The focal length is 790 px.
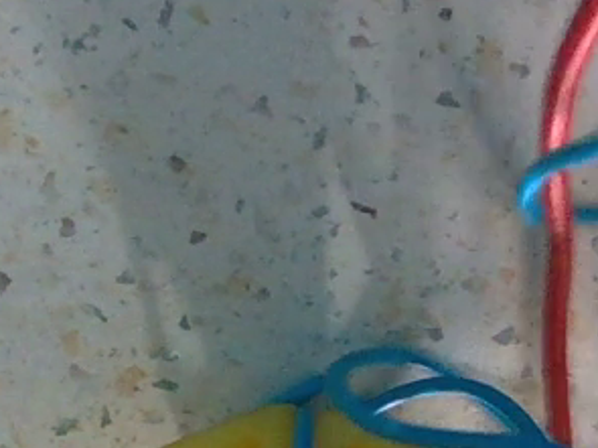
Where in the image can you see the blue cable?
(453,396)

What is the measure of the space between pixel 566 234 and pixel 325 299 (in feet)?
0.096

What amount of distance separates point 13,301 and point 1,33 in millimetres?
29

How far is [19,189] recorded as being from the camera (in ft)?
0.275

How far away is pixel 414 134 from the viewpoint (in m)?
0.087

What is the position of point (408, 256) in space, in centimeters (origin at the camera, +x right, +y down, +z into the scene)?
(1.3, 0.4, 9.1)

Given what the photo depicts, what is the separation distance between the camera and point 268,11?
0.267ft

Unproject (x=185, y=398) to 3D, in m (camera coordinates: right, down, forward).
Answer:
(-0.013, 0.020, 0.093)

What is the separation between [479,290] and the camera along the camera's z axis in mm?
94

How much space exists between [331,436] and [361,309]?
0.016 m

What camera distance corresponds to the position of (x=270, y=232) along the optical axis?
0.290ft

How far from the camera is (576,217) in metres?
0.092

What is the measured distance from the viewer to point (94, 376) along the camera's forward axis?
0.299 ft

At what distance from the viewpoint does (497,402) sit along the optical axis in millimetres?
98

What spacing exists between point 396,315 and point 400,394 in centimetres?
1.0
